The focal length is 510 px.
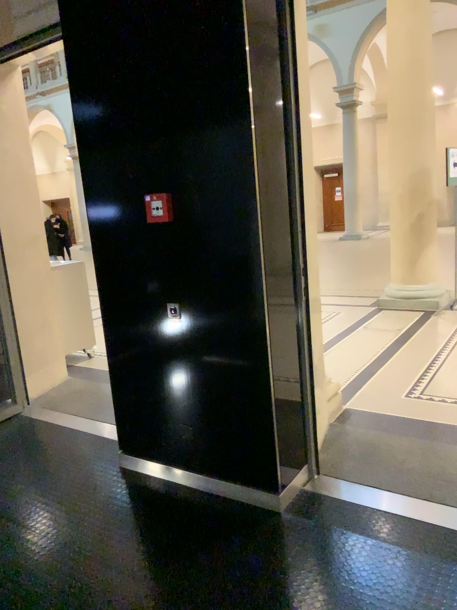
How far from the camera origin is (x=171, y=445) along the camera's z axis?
2.72 m

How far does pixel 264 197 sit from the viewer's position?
7.32 ft

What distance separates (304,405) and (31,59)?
3.09 m

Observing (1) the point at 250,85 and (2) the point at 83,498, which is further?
(2) the point at 83,498

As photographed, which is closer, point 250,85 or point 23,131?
point 250,85

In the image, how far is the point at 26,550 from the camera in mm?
2320

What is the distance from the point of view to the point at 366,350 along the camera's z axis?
15.3 feet

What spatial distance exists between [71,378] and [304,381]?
2.69 m

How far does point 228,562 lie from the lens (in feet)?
6.91

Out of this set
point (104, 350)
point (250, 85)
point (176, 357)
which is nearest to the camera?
point (250, 85)

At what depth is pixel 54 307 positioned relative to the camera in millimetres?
4539

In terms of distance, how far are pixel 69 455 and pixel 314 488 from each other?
158cm

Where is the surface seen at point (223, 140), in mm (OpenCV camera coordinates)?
(-16, -669, 2148)

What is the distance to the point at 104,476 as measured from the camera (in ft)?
9.50

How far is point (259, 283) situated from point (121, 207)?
0.85 metres

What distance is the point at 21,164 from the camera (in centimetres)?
411

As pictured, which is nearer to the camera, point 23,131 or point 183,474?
point 183,474

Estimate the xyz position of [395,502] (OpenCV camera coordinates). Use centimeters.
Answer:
(78, 95, 235)

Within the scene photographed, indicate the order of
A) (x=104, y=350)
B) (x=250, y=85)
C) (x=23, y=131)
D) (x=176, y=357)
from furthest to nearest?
(x=23, y=131), (x=104, y=350), (x=176, y=357), (x=250, y=85)

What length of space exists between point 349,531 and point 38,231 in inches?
132

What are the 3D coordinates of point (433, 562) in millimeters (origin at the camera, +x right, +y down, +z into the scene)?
(803, 1029, 1973)

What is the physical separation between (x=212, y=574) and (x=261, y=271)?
50.0 inches

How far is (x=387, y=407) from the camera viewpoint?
134 inches
